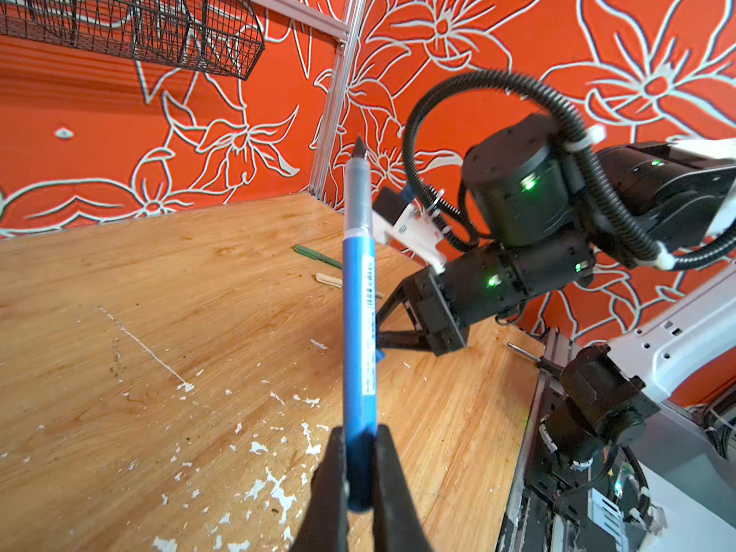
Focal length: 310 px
Is it more than 2000 mm from the camera to point (255, 172)?
No
how far away is point (584, 383) from the camera in this shot
About 396 mm from the camera.
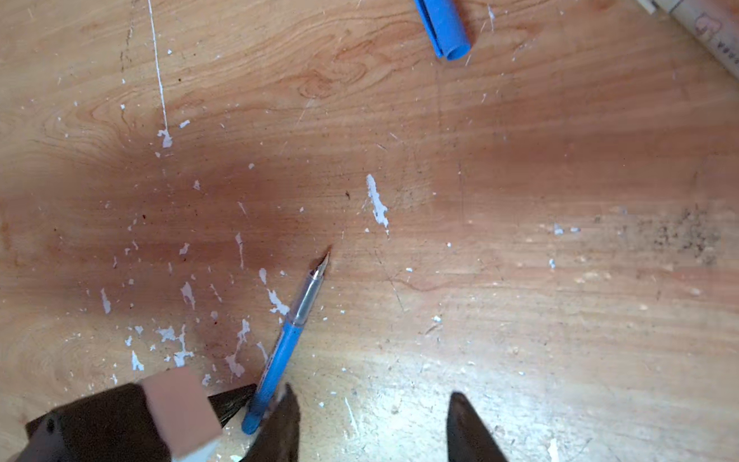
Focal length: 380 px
Is it more than 110 mm from the camera to point (225, 9)?
Yes
how far away is point (273, 42) from the camera in this shot
About 230 mm from the camera.
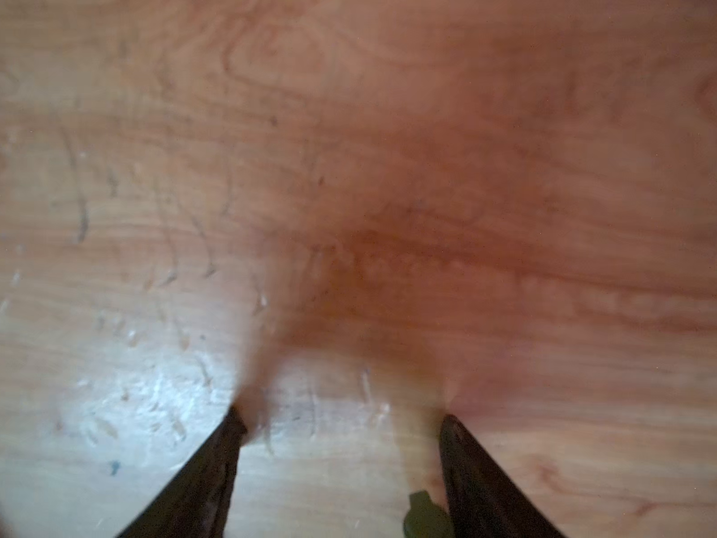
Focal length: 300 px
Is it more than 40 mm from the camera to point (644, 117)?
Yes
how far away is point (159, 402) from the camera in this shot
About 92 mm from the camera.
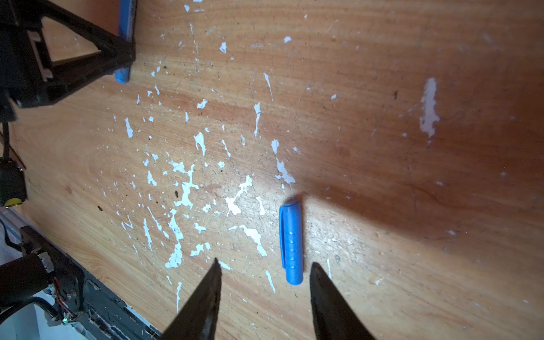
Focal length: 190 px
Is it more than 50 mm from the camera to point (333, 15)?
Yes
how far away is point (325, 218) from the camera in this shot
About 134 mm from the camera.
